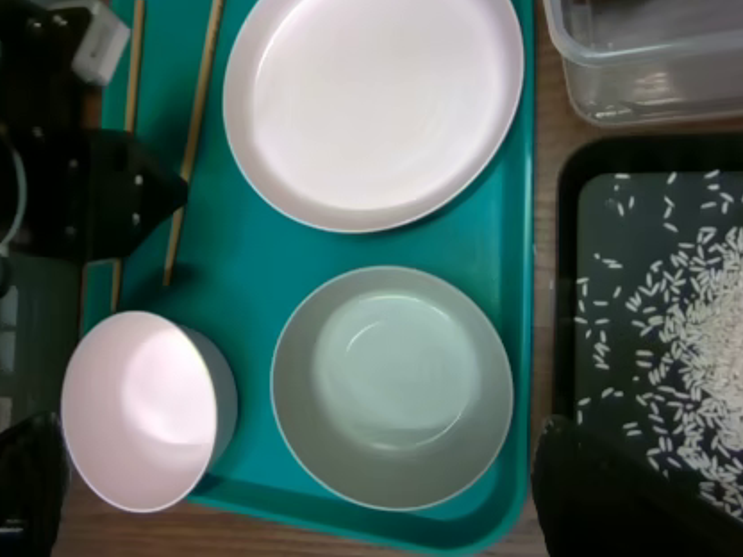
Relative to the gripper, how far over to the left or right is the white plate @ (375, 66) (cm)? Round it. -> right: 5 cm
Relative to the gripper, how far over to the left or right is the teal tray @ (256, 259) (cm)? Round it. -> left: 3 cm
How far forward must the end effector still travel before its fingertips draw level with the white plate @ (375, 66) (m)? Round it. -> approximately 0.30 m
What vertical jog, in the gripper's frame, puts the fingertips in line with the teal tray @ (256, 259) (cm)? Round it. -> down: 11 cm
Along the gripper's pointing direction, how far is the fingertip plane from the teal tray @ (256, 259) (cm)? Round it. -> approximately 27 cm
